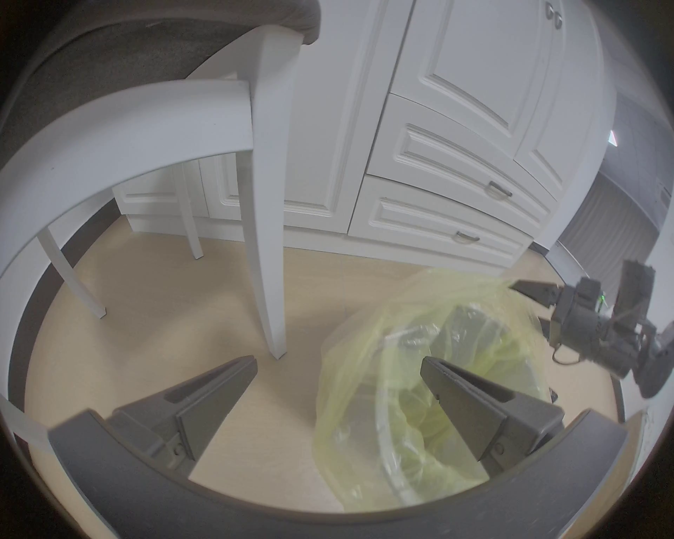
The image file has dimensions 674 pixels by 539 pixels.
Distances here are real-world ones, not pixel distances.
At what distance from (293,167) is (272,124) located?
336 millimetres

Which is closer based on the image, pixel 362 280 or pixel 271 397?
pixel 271 397

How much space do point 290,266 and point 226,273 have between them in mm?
175

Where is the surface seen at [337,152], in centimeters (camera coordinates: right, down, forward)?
(0.3, -25.8, 35.3)

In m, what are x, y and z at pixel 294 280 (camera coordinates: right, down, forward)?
(-0.110, 0.027, 0.472)

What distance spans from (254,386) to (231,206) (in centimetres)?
43.2

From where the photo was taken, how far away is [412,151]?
34.6cm

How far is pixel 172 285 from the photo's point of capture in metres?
0.369

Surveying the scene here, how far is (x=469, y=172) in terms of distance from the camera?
371mm

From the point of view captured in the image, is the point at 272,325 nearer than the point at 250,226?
No

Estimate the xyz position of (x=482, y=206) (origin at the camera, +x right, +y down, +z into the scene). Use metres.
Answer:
(0.439, -0.192, 0.439)

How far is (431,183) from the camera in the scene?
0.400m

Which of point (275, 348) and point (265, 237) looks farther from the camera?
point (275, 348)

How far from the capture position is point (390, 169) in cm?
38.0

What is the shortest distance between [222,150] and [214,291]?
416 mm

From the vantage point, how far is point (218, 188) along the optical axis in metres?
0.390

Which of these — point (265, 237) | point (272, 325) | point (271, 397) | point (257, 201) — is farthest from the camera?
point (271, 397)

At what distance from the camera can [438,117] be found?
0.286 meters

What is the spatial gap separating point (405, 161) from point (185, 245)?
2.188ft

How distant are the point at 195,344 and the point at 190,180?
0.398 metres

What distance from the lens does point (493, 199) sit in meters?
0.418

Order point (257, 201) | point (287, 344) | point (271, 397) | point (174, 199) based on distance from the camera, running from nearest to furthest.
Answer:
point (257, 201) < point (271, 397) < point (287, 344) < point (174, 199)

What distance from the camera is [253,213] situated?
112 mm
